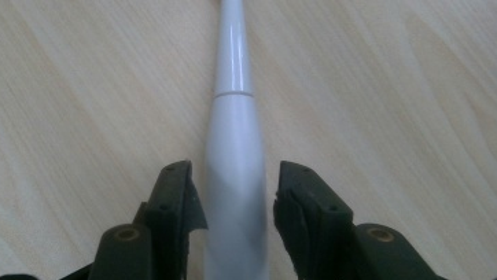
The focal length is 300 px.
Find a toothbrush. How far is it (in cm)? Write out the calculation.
Position in the image: (236, 254)
Edge pixels: (206, 164), (262, 164)
Size in the image = 262 - 206 = 56 px
True size ≈ 1.8 cm
Depth = focal length * true size / size in the image = 300 * 1.8 / 56 = 9.6 cm
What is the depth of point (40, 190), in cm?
12.9
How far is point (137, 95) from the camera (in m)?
0.133
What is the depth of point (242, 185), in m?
0.090
